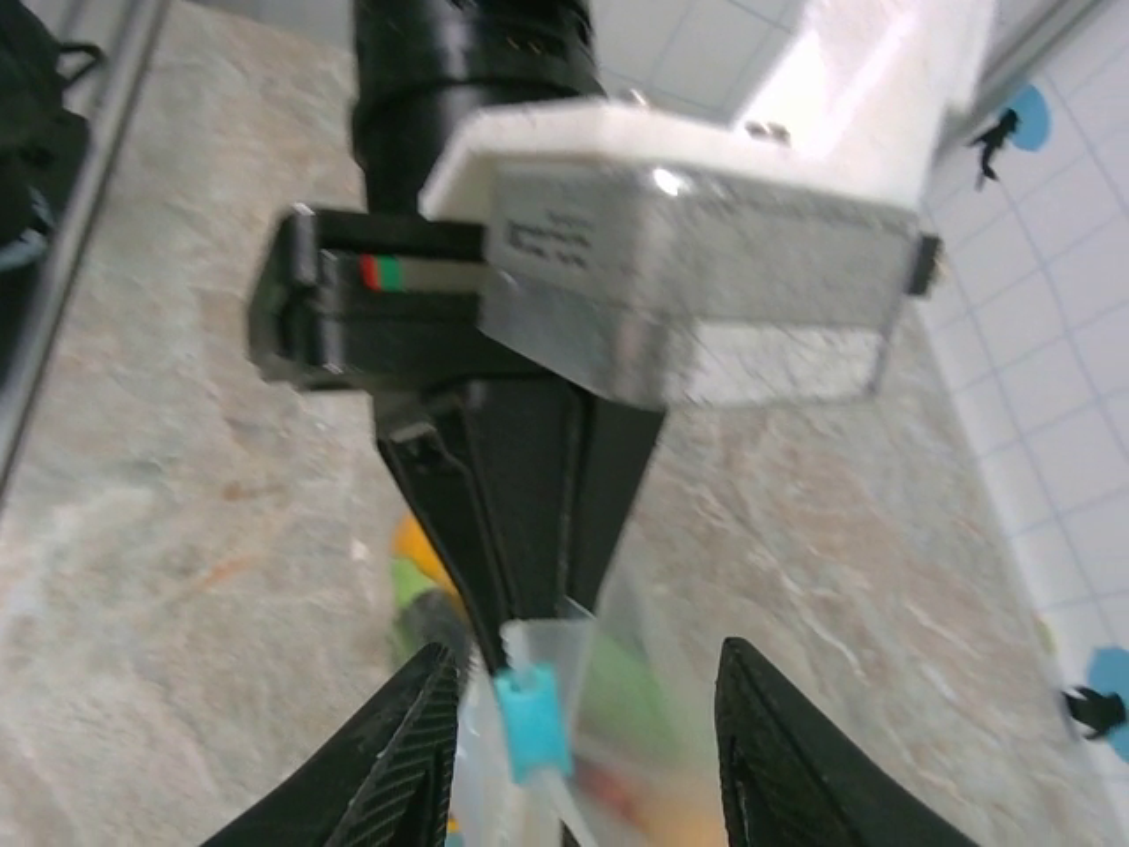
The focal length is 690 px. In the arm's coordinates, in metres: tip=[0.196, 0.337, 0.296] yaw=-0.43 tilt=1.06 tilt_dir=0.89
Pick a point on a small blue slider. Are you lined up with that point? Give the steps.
Small blue slider: pixel (526, 692)
Where the gripper would land, going straight down: (335, 793)
Error right in the image ≈ 0.009 m
Error up in the image ≈ 0.007 m
Image right, in the arm's axes = (cos(yaw), sin(yaw)) = (cos(-0.43), sin(-0.43)) = (0.909, -0.417)
Image up, in the arm's axes = (-sin(yaw), cos(yaw)) = (0.417, 0.909)
Move = error right × image right + error up × image up = 0.009 × (0.909, -0.417) + 0.007 × (0.417, 0.909) = (0.011, 0.003) m
Goal = tip + move = (0.196, 0.337) + (0.011, 0.003) = (0.207, 0.340) m
Length of the move = √(0.011² + 0.003²) = 0.011 m
Lined up (within 0.02 m)? 0.011 < 0.02, so yes
